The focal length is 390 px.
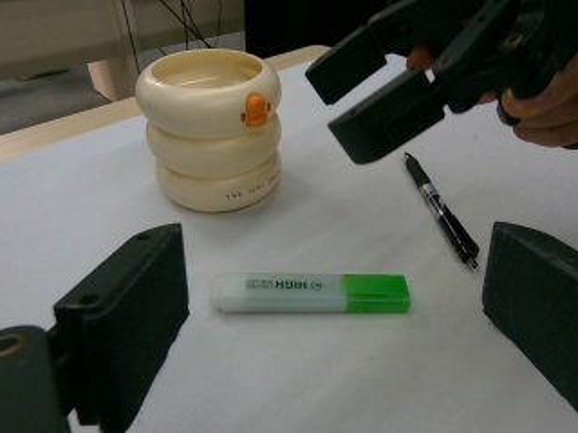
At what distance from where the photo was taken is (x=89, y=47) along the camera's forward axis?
5.025ft

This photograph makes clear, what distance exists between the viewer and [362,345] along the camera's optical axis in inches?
8.76

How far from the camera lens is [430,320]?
0.772ft

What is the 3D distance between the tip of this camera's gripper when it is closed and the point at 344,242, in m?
0.177

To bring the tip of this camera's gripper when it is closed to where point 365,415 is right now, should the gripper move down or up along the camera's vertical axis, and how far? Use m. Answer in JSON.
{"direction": "down", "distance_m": 0.092}

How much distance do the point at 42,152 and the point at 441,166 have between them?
1.244 feet

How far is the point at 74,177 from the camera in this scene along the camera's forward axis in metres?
0.346

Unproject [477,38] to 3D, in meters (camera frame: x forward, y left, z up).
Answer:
(0.133, -0.066, 0.062)

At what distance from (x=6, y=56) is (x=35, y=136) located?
1252 millimetres

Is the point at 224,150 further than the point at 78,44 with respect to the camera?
No

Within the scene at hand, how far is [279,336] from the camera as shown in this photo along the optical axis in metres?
0.226

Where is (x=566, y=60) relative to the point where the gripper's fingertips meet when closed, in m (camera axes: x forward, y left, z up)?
(0.027, -0.089, 0.066)

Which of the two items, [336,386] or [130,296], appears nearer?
[130,296]

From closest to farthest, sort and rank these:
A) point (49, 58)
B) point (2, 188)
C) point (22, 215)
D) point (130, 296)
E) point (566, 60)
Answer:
point (130, 296) < point (566, 60) < point (22, 215) < point (2, 188) < point (49, 58)

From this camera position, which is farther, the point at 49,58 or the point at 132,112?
the point at 49,58

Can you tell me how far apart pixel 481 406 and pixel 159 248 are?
0.191m

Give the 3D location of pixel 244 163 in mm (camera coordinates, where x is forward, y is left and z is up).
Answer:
(284, 31, 38)

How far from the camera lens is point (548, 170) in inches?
14.40

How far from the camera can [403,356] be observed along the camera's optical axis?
21.7 cm

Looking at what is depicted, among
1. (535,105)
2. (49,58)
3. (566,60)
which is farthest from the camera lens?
(49,58)

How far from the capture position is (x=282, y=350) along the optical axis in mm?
220

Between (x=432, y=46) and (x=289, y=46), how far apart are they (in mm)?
1355

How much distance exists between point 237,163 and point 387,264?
127 mm

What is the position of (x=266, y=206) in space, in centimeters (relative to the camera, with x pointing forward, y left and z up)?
(31.9, 1.8, 0.8)

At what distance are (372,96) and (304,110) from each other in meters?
0.319

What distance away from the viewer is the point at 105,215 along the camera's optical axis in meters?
0.307

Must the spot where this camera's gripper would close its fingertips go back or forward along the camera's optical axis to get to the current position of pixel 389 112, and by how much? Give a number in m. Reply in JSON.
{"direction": "forward", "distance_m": 0.033}
